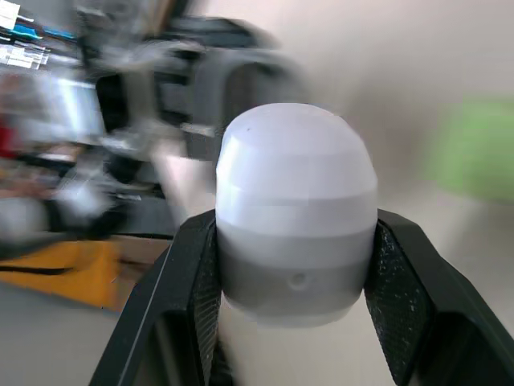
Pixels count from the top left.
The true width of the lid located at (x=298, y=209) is forty millimetres.
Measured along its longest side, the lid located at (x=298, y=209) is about sixty-one millimetres.
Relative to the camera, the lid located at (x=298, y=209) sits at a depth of seventy millimetres.
